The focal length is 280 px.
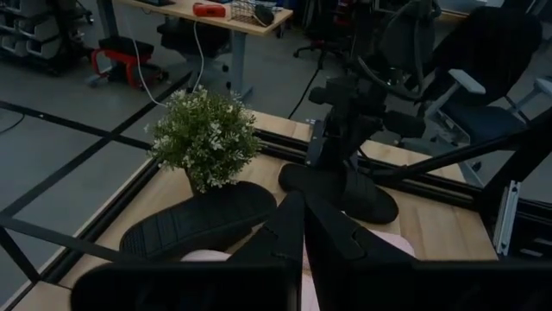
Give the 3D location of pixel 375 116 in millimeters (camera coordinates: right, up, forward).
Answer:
(149, 64, 424)

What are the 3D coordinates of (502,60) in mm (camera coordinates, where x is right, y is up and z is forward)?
(1448, 631, 1780)

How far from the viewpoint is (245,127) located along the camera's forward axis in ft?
1.479

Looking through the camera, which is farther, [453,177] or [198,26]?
[198,26]

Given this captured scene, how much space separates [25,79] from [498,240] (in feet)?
11.067

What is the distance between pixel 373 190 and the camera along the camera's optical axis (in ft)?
1.911

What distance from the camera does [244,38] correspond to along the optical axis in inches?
92.77

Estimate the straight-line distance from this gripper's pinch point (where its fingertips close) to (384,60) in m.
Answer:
0.338

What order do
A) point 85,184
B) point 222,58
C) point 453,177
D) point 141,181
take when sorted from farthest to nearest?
point 222,58 > point 85,184 > point 453,177 > point 141,181

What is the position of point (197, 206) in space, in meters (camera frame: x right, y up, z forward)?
(-0.134, -0.082, 0.468)

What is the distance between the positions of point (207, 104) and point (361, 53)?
25.5 centimetres

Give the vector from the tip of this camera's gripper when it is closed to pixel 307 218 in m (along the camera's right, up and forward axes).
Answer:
(-0.001, 0.000, -0.022)

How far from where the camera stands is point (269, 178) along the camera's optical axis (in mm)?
642

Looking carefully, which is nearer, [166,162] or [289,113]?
[166,162]

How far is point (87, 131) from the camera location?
2.021 meters

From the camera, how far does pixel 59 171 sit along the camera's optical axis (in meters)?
1.682

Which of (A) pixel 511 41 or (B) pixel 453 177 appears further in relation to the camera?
(A) pixel 511 41

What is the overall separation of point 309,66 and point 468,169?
229.2 centimetres

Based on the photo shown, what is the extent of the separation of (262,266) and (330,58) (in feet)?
13.854

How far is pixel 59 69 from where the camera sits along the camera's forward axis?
262.1 cm

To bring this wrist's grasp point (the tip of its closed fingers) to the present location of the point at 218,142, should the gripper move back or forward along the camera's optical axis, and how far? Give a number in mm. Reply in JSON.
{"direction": "forward", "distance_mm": 319}

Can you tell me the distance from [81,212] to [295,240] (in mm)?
1794

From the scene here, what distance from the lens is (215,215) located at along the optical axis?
45.2cm

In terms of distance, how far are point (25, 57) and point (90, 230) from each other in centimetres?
298.6

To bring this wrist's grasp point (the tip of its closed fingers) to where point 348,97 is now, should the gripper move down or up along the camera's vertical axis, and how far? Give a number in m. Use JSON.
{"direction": "up", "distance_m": 0.111}

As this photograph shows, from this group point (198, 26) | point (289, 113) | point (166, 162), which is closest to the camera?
point (166, 162)

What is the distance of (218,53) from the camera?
2.554 meters
